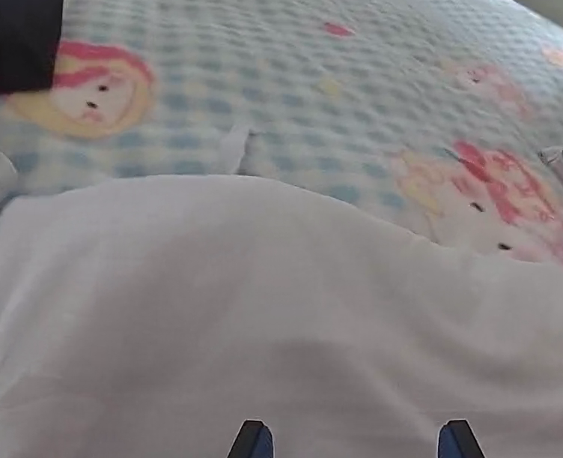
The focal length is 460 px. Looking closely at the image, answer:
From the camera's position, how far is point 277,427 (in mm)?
134

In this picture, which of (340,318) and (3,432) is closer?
(3,432)

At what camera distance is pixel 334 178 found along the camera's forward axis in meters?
0.275

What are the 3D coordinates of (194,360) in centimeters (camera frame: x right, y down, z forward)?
(-2.7, 3.9, 13.5)

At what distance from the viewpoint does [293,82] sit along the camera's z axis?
1.198 feet

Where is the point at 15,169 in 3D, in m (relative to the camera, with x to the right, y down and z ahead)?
(-0.127, -0.033, 0.193)

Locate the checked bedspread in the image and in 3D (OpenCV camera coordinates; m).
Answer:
(288, 5), at (0.000, -0.276, 0.524)

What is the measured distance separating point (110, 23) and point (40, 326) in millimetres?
323

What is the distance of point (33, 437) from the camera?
10.8cm

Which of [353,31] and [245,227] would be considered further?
[353,31]

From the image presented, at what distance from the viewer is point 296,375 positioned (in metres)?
0.144

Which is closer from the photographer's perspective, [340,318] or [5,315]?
[5,315]

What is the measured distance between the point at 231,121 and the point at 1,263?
18.5 cm

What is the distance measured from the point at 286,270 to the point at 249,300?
1.8cm

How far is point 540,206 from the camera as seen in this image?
0.373 metres

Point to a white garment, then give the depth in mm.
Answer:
(302, 324), 153 mm

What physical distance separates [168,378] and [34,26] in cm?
25.8

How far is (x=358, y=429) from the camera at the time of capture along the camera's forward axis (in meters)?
0.142

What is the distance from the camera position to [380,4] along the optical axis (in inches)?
26.48
